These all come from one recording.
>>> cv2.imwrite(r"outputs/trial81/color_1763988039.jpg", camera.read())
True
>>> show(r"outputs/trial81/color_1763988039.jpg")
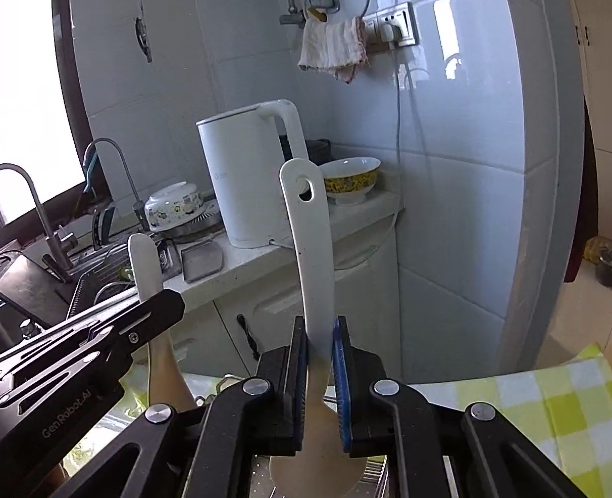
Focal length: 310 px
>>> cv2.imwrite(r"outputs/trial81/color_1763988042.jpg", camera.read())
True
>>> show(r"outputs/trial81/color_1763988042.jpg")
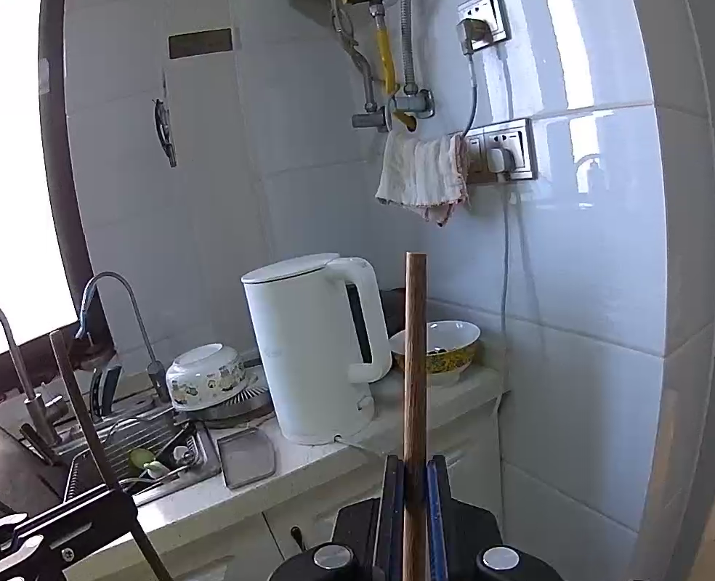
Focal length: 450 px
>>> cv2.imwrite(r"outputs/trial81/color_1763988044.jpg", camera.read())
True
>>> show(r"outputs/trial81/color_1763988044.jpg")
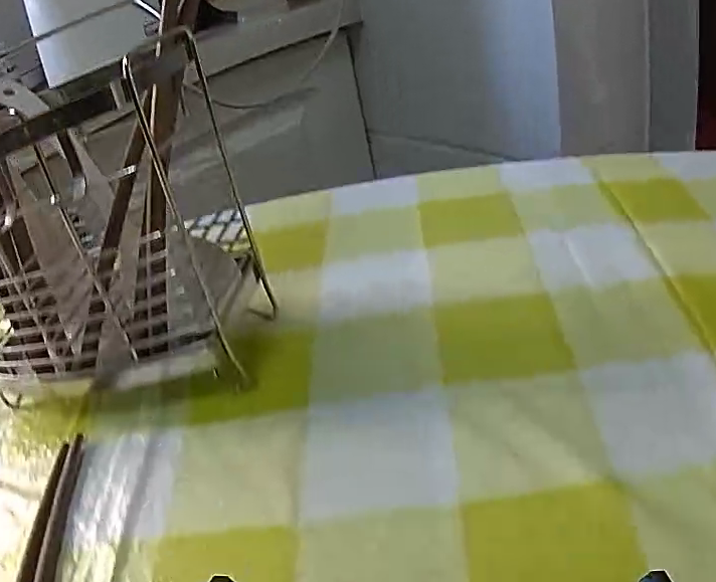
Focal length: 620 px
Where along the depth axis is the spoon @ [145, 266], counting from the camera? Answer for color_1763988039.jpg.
15.7cm.
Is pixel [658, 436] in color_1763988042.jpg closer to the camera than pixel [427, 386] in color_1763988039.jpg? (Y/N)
N.
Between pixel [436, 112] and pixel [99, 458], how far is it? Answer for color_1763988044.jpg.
61.6cm.
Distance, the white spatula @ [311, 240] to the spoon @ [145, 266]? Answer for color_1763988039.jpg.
10.5cm.
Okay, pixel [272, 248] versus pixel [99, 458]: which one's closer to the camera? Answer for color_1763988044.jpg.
Pixel [99, 458].
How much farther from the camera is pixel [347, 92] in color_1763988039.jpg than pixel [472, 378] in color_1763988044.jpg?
42.8cm.
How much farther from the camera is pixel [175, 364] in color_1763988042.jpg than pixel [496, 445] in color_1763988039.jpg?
69.0cm.
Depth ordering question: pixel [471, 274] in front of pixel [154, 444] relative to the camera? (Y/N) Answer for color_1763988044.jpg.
N.
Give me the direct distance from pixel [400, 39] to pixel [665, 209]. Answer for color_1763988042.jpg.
53.5cm.
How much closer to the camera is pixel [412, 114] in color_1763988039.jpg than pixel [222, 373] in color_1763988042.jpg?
18.3cm.
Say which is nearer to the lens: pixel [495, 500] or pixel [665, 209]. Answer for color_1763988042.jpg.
Pixel [665, 209].
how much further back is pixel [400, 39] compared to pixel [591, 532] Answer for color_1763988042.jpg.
10.6cm.
